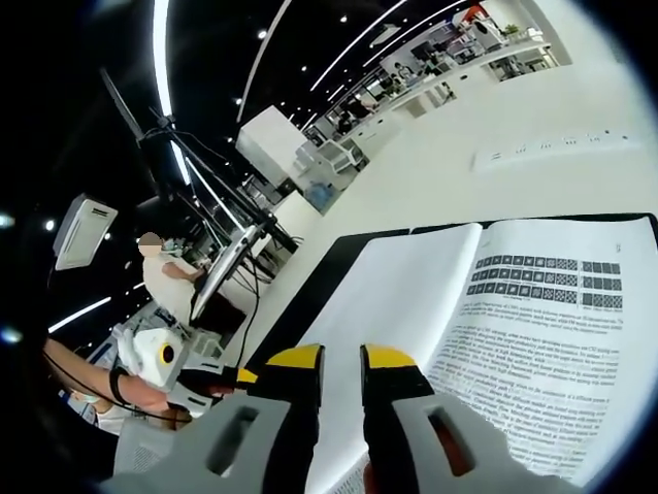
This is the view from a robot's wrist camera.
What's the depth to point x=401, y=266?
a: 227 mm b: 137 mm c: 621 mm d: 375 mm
a
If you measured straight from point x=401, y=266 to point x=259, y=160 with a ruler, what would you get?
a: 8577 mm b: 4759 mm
b
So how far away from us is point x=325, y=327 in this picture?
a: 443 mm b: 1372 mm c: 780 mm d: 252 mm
d
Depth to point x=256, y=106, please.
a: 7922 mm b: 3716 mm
b
